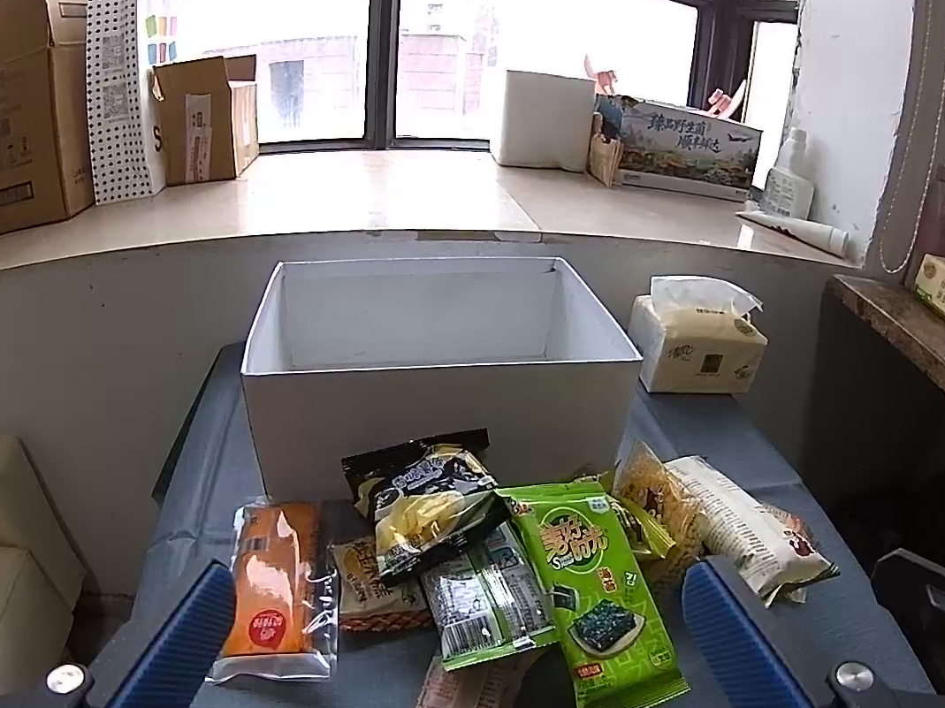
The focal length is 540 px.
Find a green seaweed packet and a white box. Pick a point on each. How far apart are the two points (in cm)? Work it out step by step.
Green seaweed packet: pixel (618, 650), depth ≈ 26.0 cm
White box: pixel (383, 352), depth ≈ 57.1 cm
Gap across the image ≈ 25.1 cm
Depth gap = 57.1 − 26.0 = 31.1 cm
Straight-line distance = √(gap across the image² + depth gap²) = √(25.1² + 31.1²) = 40.0 cm
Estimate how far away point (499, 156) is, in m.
0.90
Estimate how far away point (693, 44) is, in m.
0.96
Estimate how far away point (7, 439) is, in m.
0.60
